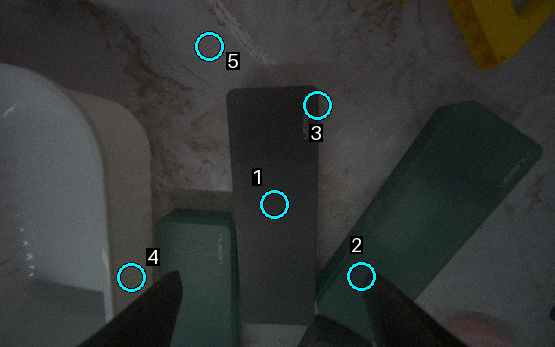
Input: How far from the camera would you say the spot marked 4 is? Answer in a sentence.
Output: In this image, the depth of the spot marked 4 is roughly 0.155 m.
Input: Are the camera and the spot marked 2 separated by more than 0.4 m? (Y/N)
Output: N.
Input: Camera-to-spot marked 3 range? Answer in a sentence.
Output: As far as I can tell, the spot marked 3 is 0.141 m from the camera.
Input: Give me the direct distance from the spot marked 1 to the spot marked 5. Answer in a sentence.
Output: Going straight from the spot marked 1 to the spot marked 5 covers 0.132 m.
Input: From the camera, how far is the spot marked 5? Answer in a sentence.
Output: Relative to the camera, the spot marked 5 sits at a depth of 0.159 m.
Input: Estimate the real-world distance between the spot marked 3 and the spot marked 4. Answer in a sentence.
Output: distance from the spot marked 3 to the spot marked 4 is roughly 0.191 m
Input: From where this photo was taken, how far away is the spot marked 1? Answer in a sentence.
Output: The range from the camera to the spot marked 1 is 0.162 m.
